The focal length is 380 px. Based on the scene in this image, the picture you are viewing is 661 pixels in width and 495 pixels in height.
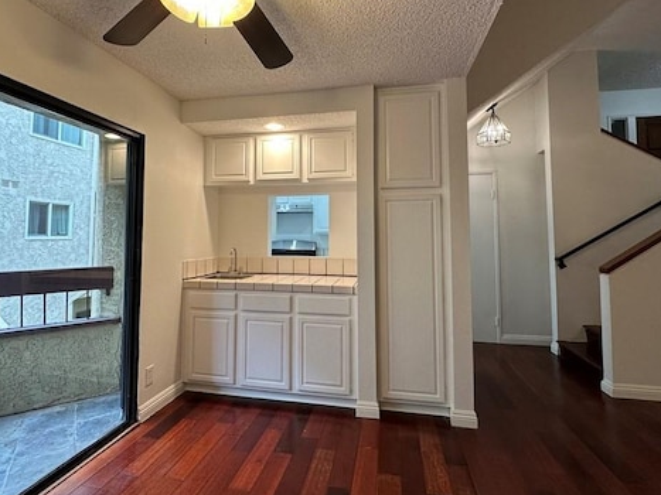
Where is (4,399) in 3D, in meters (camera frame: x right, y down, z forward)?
(-1.72, 0.79, 2.00)

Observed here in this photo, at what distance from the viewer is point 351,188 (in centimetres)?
352

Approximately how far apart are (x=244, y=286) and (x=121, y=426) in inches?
47.6

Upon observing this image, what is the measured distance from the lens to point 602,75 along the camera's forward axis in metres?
4.85

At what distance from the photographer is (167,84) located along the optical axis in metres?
2.69

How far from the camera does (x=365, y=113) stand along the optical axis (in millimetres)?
2815

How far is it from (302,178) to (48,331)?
206 cm

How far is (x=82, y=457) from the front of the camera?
2201 mm

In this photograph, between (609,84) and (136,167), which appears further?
(609,84)

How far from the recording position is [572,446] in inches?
100.0

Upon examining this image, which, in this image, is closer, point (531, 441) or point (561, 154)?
point (531, 441)

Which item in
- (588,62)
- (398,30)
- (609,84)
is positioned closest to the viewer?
(398,30)

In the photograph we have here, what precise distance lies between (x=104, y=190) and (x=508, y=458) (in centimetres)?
297

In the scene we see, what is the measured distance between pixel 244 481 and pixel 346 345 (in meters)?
1.13

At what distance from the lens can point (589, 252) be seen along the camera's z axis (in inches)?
170

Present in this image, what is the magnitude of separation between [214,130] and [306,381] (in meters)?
2.20

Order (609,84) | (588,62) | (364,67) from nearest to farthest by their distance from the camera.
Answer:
1. (364,67)
2. (588,62)
3. (609,84)

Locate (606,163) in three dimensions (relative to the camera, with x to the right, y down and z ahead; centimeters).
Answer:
(295, -93, 425)

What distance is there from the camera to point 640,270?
3.24 meters

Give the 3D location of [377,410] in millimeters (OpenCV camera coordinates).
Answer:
(319, 1143, 2866)

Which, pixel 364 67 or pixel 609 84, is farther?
pixel 609 84

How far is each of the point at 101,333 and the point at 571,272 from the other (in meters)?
4.50

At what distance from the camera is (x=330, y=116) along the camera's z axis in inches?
116
